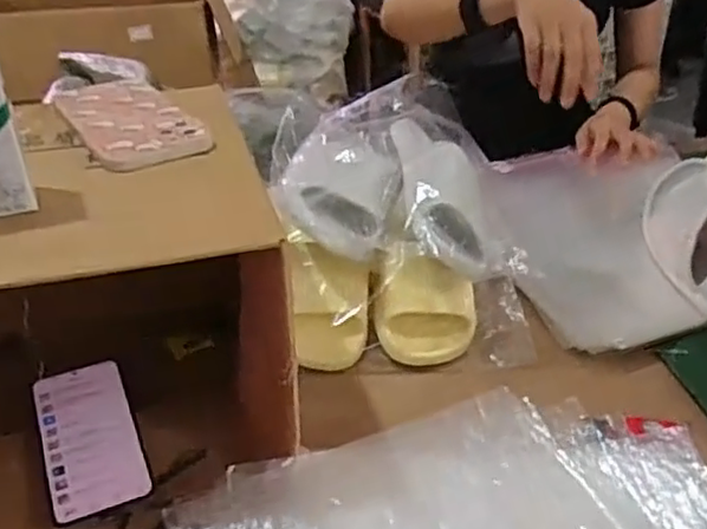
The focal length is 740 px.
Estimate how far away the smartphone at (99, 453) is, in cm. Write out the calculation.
Edges: (67, 371), (105, 510)
Physical size across the view: about 12.0 cm
Size in the image = sqrt((105 - 67)^2 + (510 - 371)^2) = 144 px
Depth = focal length * physical size / size in the image = 740 * 12.0 / 144 = 61.7 cm
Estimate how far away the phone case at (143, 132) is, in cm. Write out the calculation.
Edges: (52, 102), (213, 147)
Physical size across the view: about 13.4 cm
Size in the image = sqrt((213 - 52)^2 + (147 - 102)^2) = 167 px
Depth = focal length * physical size / size in the image = 740 * 13.4 / 167 = 59.4 cm
